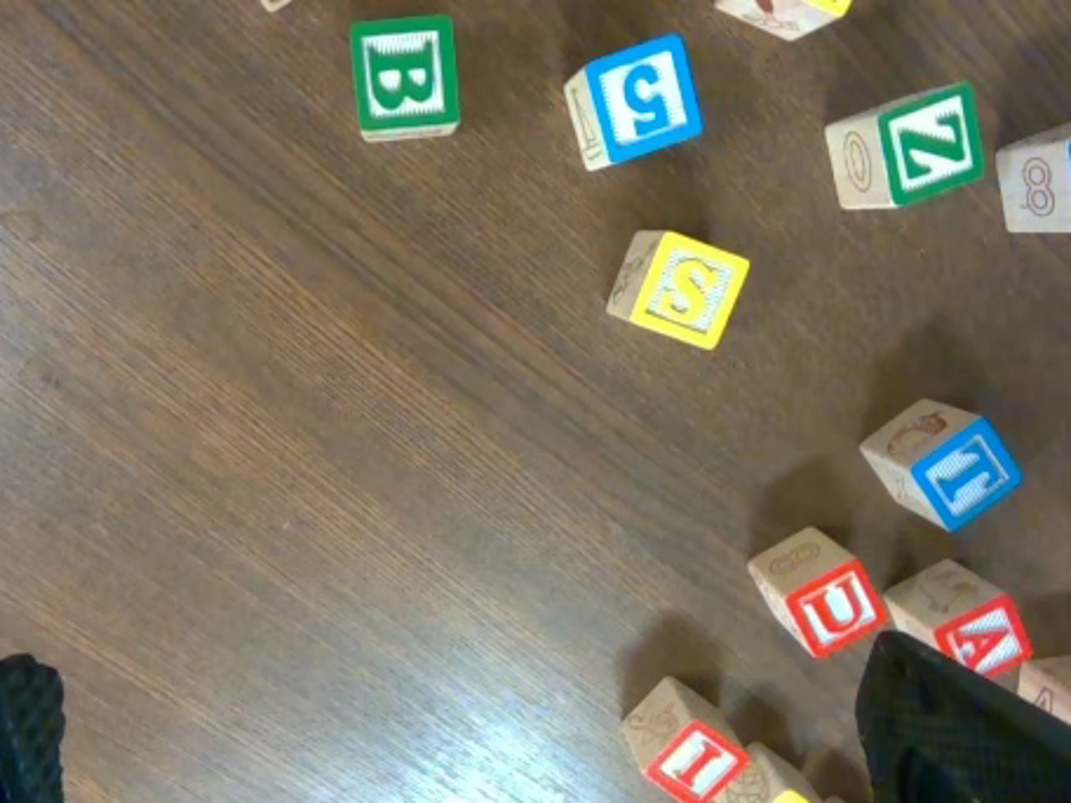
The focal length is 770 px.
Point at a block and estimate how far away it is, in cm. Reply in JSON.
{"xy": [809, 576], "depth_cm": 27.1}
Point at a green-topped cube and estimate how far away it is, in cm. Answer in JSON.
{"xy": [407, 45], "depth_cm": 22.0}
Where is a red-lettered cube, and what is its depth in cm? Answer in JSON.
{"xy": [689, 754], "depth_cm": 28.4}
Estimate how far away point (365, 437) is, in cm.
28.0
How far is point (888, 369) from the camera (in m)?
0.282
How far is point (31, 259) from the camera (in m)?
0.259
